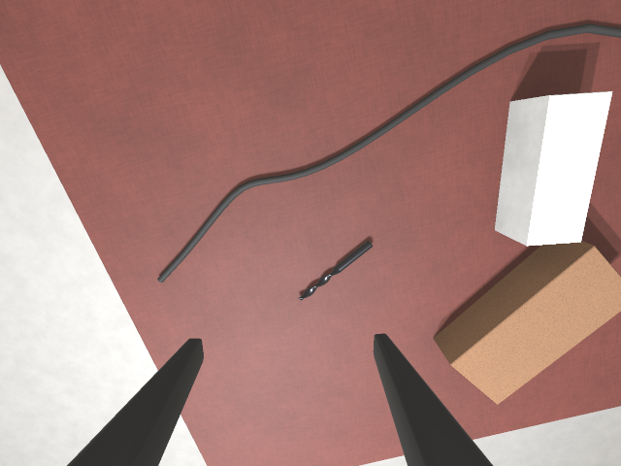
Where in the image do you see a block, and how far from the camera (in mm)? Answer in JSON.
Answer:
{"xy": [550, 166], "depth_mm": 245}

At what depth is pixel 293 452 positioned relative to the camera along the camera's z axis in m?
0.390

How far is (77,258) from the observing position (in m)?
1.105

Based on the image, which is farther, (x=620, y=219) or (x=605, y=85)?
(x=620, y=219)

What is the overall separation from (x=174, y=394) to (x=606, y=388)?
1.676ft

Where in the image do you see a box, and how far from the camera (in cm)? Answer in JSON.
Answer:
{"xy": [532, 317], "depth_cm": 29.1}

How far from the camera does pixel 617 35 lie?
0.257 metres

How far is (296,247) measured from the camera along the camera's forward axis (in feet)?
1.013

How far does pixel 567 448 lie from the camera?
4.778 feet

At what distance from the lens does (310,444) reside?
387 millimetres

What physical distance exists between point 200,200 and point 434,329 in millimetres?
279

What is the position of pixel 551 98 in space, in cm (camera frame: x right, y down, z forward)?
(17.8, -9.9, 23.0)

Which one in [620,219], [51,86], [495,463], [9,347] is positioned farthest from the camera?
[495,463]

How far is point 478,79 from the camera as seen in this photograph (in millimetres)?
268

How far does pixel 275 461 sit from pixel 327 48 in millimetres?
465

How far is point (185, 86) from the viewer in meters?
0.263

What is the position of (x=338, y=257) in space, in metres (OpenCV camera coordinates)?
(0.028, 0.025, 0.313)

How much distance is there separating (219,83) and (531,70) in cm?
26.6

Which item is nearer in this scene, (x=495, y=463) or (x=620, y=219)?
(x=620, y=219)
